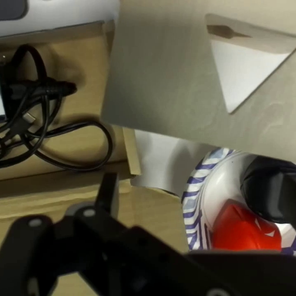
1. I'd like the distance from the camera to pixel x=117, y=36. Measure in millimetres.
141 millimetres, roughly.
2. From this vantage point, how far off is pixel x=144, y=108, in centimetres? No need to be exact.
It's roughly 15 centimetres from the lens.
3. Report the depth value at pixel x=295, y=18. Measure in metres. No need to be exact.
0.14 metres, roughly.
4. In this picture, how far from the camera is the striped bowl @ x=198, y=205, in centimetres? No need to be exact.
Estimated at 28 centimetres.
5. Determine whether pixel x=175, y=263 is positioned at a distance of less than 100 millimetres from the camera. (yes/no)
yes
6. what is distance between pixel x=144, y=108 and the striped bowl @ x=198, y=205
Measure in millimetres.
Around 153 millimetres, point to point.
